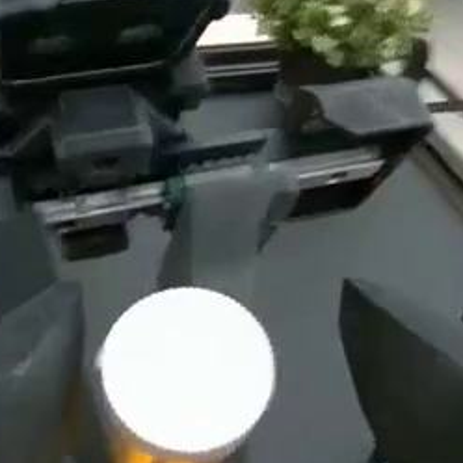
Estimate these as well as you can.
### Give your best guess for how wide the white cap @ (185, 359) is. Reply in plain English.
I'd put it at 26 millimeters.

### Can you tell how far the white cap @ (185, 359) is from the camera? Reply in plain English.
It's 93 millimeters away.

